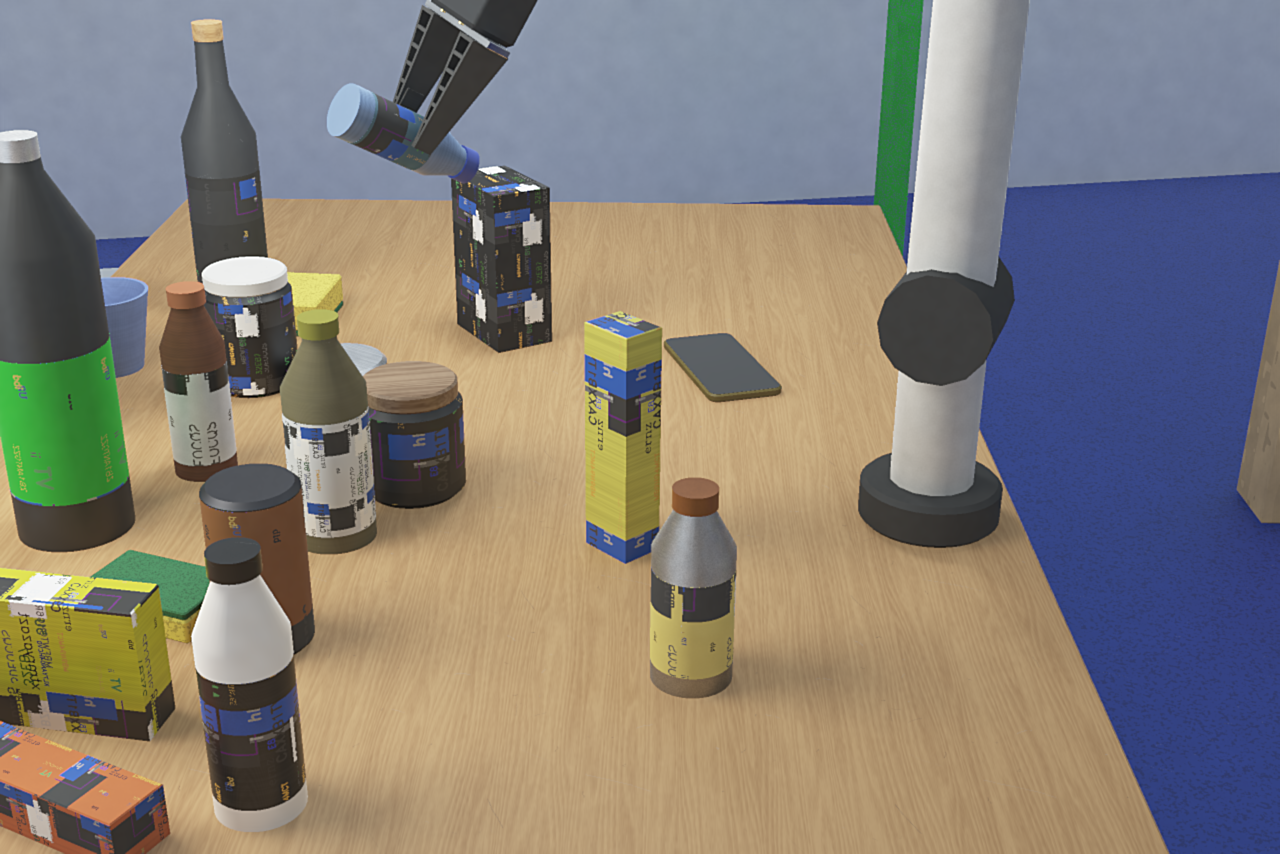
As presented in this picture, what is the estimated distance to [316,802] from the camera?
912mm

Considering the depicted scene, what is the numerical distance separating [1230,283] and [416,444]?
3.672 metres

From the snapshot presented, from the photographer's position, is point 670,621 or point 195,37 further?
point 195,37

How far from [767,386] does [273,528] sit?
23.35 inches

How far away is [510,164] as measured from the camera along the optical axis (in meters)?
4.842

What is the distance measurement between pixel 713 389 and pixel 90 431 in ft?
1.864

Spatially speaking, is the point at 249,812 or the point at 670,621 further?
the point at 670,621

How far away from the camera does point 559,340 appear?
1.593 metres

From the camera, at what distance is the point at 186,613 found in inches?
41.61

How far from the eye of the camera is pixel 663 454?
1.348 metres

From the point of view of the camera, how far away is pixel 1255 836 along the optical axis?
2.197 meters

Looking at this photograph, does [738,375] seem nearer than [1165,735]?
Yes

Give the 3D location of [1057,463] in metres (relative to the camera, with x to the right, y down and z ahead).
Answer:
(0.889, 0.078, 3.299)

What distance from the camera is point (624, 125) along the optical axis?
191.79 inches

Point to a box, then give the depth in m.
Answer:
[622, 434], 1.129 m

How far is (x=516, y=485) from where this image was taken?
129.1cm

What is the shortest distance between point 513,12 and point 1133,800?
75.1cm

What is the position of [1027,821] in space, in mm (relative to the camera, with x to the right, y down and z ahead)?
(225, 229, 902)
